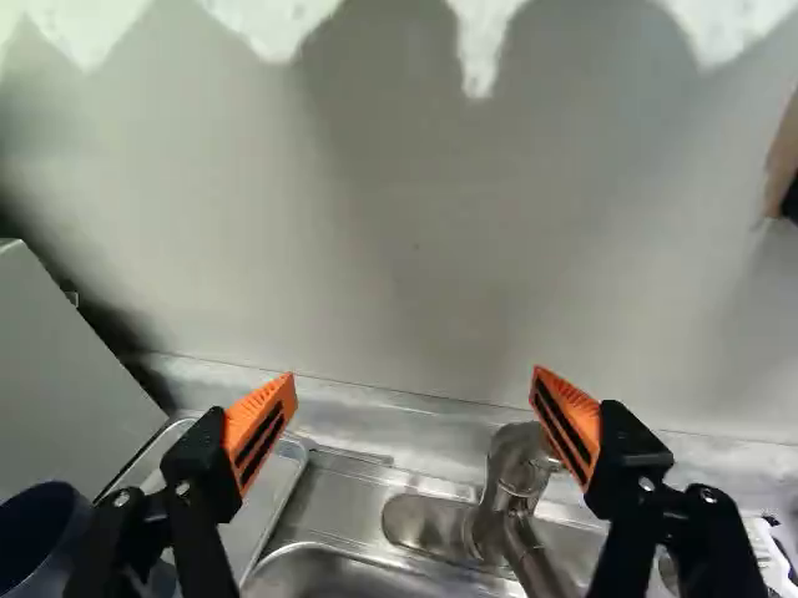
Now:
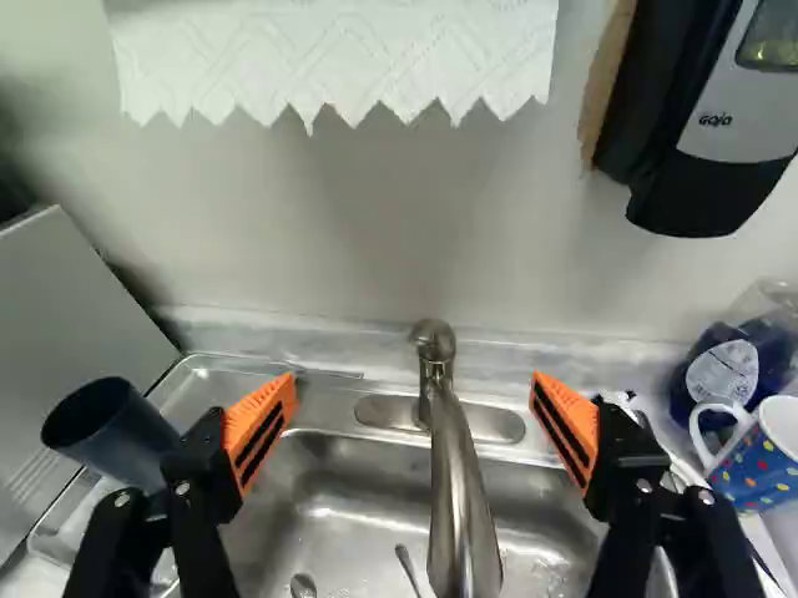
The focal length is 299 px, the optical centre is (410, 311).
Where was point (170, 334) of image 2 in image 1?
[156, 391]
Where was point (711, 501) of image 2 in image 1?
on the gripper
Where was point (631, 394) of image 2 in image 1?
[772, 521]
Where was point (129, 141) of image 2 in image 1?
[116, 160]
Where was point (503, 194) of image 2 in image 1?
[629, 246]
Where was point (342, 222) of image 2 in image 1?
[384, 272]
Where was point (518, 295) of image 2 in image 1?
[621, 379]
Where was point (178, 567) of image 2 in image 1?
on the gripper
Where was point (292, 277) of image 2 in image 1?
[311, 334]
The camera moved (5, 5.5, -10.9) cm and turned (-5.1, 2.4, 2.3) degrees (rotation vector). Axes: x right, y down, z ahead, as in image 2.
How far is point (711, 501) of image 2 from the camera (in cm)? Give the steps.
Match in image 1: it moves with the camera, so can't triangulate
Depth by eye ≈ 9.6 cm
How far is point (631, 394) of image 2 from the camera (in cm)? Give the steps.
Match in image 1: (772, 521)
Lens distortion: too large to triangulate
Depth by eye ≈ 42.3 cm
